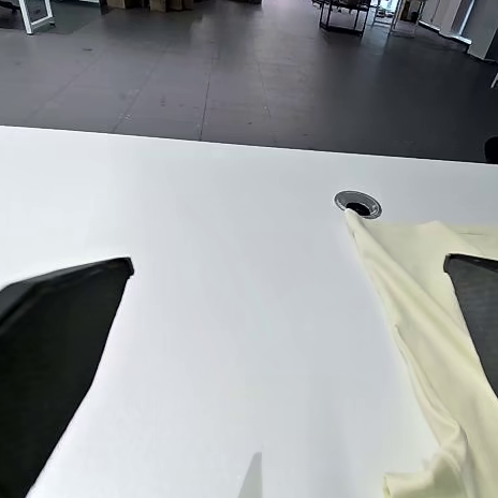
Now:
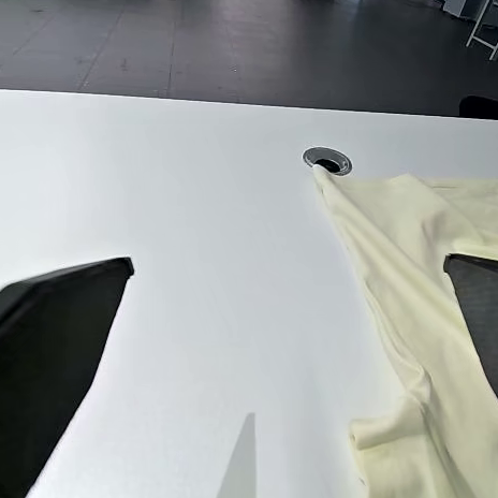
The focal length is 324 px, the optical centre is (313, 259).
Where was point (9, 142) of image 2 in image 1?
[71, 181]
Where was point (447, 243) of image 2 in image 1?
hidden
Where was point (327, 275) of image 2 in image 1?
[360, 320]
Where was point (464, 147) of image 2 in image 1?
[492, 193]
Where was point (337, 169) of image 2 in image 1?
[367, 212]
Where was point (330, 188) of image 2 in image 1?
[361, 232]
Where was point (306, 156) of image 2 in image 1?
[337, 199]
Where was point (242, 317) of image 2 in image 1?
[279, 360]
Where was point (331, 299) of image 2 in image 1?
[364, 346]
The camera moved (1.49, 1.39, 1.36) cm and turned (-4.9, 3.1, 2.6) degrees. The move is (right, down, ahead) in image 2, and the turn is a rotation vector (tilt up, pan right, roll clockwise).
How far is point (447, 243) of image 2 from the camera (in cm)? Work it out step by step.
In image 1: hidden, so can't triangulate
Estimated depth: about 32.6 cm
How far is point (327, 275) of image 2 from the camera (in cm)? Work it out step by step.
In image 1: (360, 320)
Lens distortion: small
With the camera's turn undone = (360, 320) rotated by (4.9, -3.1, -2.6) degrees = (344, 290)
Disparity in x = 344 - 327 = 17 px
Pixels from centre = 344 - 313 = 31 px
Depth = (focal length * move right - pixels from centre * move ahead) / disparity = (324 * 1.49 - 31 * 1.36) / 17 = (482.76 - 42.16) / 17 = 440.6 / 17 = 25.9 cm
